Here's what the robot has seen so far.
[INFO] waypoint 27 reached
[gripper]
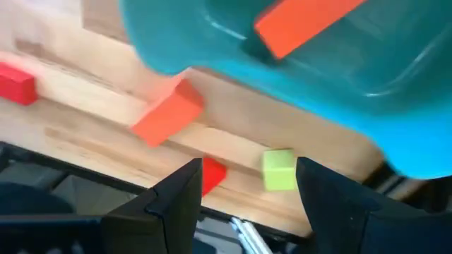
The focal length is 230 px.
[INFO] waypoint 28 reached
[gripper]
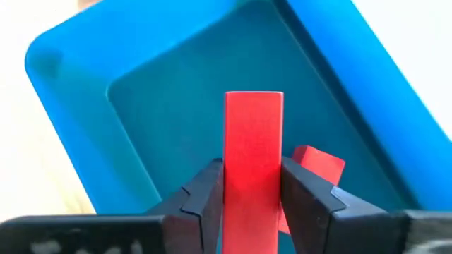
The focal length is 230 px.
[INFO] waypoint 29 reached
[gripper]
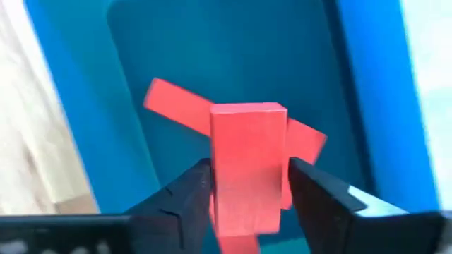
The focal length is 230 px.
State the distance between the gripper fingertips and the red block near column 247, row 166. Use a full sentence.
From the fingertips, the distance to the red block near column 247, row 166 comes to 1.3cm.
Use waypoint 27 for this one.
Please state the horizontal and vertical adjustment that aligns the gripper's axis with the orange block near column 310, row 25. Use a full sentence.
Depth aside, aligning with the orange block near column 310, row 25 needs a move of 3.8cm to the right and 6.5cm up.
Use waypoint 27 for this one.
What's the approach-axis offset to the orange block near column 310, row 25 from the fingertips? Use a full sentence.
The forward distance from the fingertips along the tool axis to the orange block near column 310, row 25 is 5.4cm.
